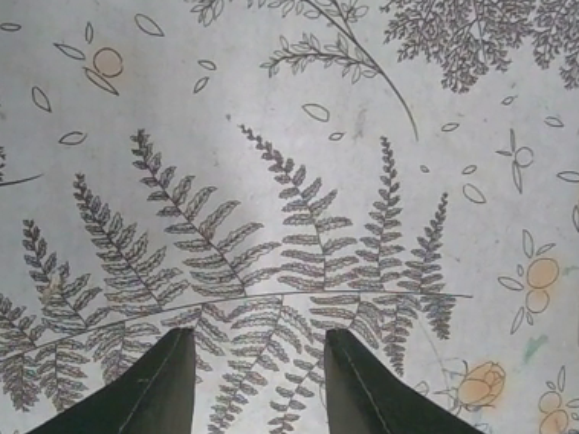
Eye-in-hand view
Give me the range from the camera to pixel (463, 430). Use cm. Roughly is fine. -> 9 cm.
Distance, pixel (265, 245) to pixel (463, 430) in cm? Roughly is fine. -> 11 cm.
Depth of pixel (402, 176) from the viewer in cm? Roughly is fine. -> 20 cm.
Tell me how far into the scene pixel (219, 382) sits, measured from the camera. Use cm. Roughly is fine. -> 20 cm.
